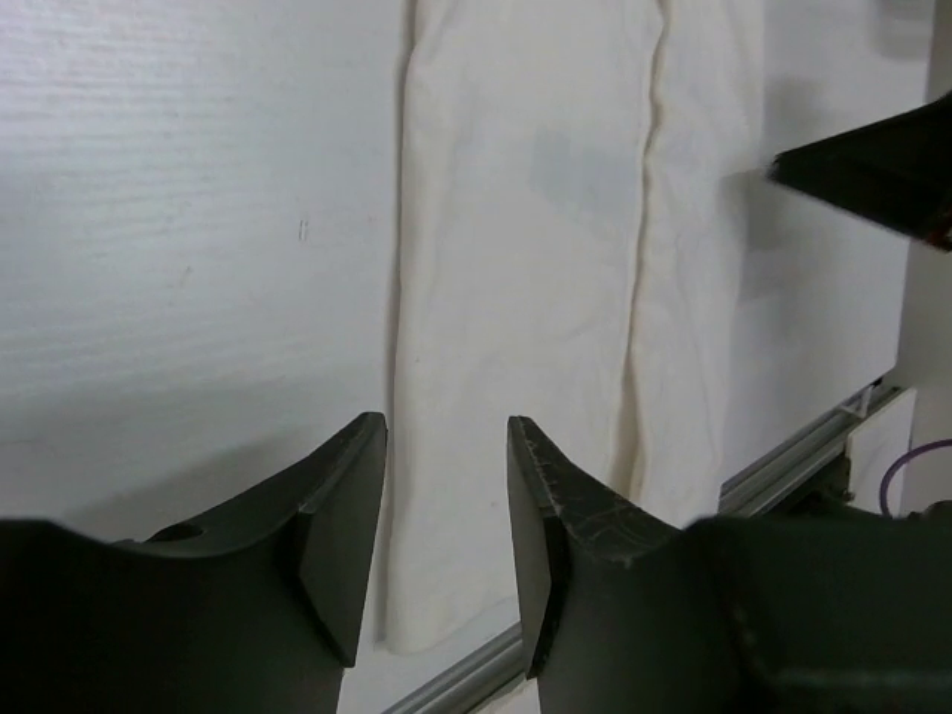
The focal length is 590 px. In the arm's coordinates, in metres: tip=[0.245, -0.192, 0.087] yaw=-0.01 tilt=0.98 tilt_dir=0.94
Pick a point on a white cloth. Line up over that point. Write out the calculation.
White cloth: pixel (527, 115)
Where the gripper would land: (317, 389)
Offset right in the image ≈ 0.093 m
Offset up in the image ≈ 0.105 m
Image right, in the arm's axes = (cos(yaw), sin(yaw)) = (cos(-0.01), sin(-0.01)) = (1.000, -0.010)
Image up, in the arm's axes = (-sin(yaw), cos(yaw)) = (0.010, 1.000)
Move = offset right · image right + offset up · image up = 0.093 · (1.000, -0.010) + 0.105 · (0.010, 1.000) = (0.094, 0.104) m
Target = tip + move = (0.245, -0.192) + (0.094, 0.104) = (0.339, -0.088) m
Distance to move = √(0.094² + 0.104²) = 0.140 m
Lined up to begin with (within 0.02 m)? 0.140 ≥ 0.02, so no
